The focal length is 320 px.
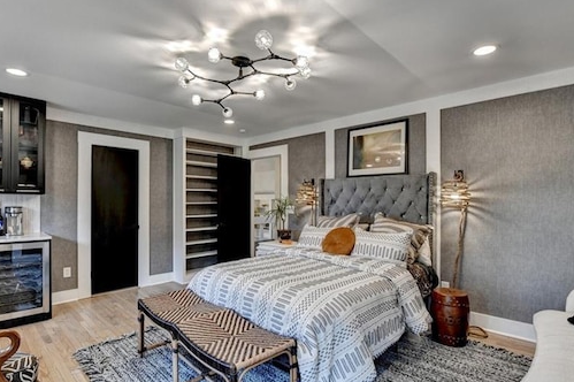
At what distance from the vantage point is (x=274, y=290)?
2244 mm

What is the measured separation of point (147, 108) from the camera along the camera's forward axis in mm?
4049

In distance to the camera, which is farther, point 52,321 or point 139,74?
point 52,321

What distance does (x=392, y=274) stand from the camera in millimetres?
2666

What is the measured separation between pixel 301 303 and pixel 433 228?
2070 mm

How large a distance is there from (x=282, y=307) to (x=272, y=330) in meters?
0.17

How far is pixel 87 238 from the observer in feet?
14.4

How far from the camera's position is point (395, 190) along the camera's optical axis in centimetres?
369

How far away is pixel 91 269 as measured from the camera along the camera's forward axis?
14.5ft

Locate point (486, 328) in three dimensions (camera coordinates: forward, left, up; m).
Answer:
(3.07, -2.00, -1.38)

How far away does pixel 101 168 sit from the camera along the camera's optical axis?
15.0 ft

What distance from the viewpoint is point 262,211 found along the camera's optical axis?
278 inches

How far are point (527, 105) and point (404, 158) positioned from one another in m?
1.26

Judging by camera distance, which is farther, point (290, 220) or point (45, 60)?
point (290, 220)

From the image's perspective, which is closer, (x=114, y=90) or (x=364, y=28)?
(x=364, y=28)

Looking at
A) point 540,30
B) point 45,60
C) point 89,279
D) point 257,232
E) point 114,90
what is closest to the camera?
point 540,30

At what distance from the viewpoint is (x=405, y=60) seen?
101 inches

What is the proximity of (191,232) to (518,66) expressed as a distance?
5026mm

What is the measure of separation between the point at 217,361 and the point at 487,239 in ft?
9.13

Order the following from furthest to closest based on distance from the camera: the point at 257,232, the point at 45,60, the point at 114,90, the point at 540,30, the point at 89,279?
the point at 257,232
the point at 89,279
the point at 114,90
the point at 45,60
the point at 540,30

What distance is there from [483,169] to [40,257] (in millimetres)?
4792

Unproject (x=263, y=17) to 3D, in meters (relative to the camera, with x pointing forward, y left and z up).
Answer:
(1.98, 0.14, 1.07)

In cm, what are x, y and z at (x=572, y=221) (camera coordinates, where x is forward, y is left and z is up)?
(262, -246, -26)
